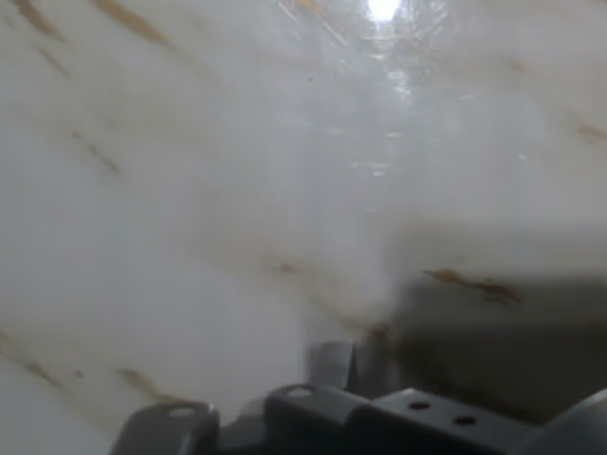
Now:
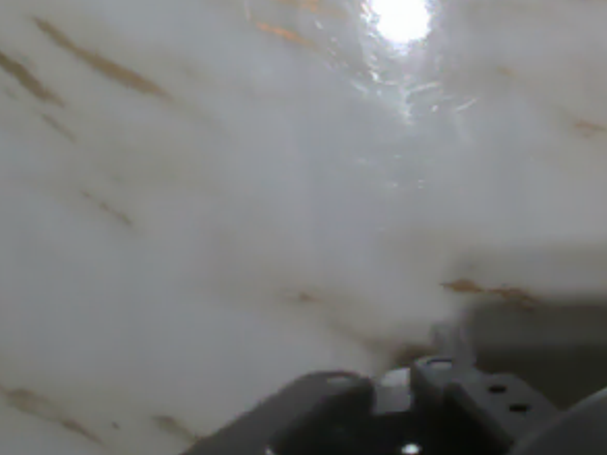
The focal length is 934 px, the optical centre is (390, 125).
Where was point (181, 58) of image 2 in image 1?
[188, 9]
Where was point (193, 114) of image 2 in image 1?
[194, 68]
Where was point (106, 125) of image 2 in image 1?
[103, 67]
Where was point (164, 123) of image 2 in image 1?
[163, 72]
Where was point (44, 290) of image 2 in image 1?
[20, 227]
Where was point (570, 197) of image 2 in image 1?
[564, 200]
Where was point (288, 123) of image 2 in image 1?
[291, 89]
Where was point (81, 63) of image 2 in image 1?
[85, 0]
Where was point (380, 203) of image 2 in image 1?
[372, 182]
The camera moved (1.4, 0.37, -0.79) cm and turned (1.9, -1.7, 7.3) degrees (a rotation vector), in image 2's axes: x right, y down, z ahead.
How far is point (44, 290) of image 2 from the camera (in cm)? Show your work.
Same point in image 1: (20, 227)
Lens distortion: small
Without the rotation = (20, 227) rotated by (-1.9, 1.7, -7.3) degrees = (68, 301)
Parallax in x = 68 - 44 = 24 px
Pixels from centre = 68 - 390 = -322 px
Depth = (focal length * move right - pixels from centre * move ahead) / parallax = (934 * 1.4 - (-322) * (-0.79)) / 24 = (1307.6 - 254.38) / 24 = 1053.22 / 24 = 43.9 cm
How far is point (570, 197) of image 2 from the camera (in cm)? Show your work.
Same point in image 1: (564, 200)
Lens distortion: small
Without the rotation = (564, 200) rotated by (-1.9, 1.7, -7.3) degrees = (604, 207)
Parallax in x = 604 - 570 = 34 px
Pixels from centre = 604 - 390 = 214 px
Depth = (focal length * move right - pixels from centre * move ahead) / parallax = (934 * 1.4 - 214 * (-0.79)) / 34 = (1307.6 - (-169.06)) / 34 = 1476.66 / 34 = 43.4 cm
